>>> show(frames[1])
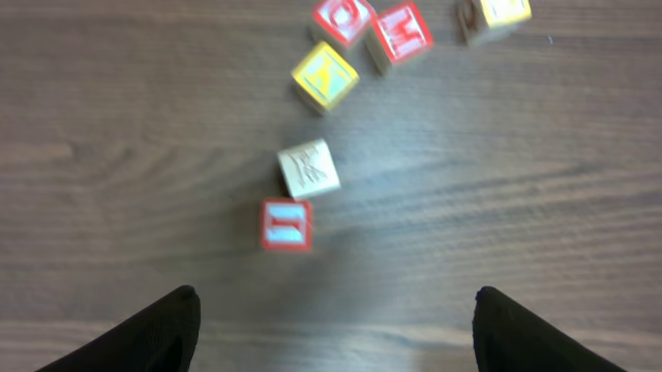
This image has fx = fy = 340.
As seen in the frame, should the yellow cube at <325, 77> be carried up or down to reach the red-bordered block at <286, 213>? down
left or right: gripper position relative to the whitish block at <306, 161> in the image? right
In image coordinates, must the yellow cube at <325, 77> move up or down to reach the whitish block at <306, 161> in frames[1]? down
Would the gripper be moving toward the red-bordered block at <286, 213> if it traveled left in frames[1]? yes
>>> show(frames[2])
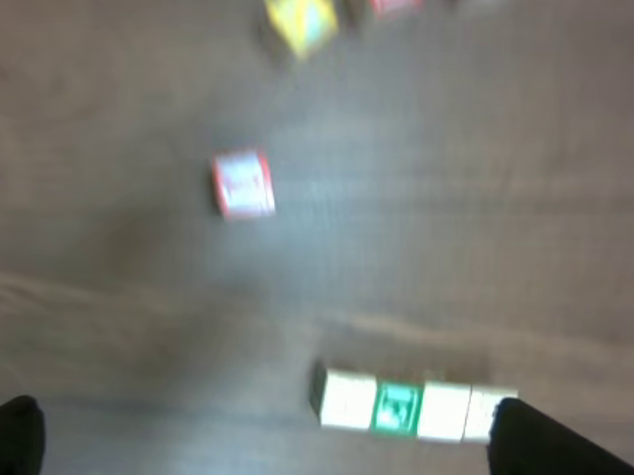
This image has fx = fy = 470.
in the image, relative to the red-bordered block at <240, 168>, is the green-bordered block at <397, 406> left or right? right
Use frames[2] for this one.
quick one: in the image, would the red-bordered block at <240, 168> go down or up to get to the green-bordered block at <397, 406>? down
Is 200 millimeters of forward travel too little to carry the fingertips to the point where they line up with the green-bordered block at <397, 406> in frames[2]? no
